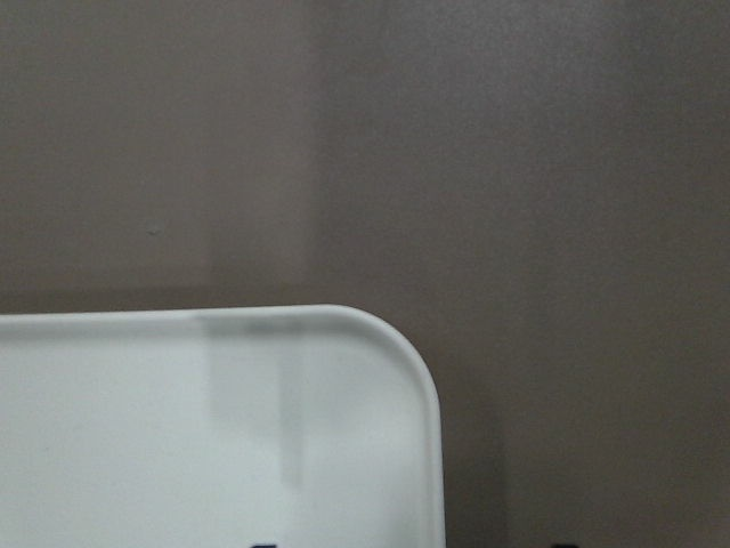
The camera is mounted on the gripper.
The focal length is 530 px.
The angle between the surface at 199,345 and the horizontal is 3 degrees.
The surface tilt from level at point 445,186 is 0 degrees.
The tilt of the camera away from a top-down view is 12 degrees.
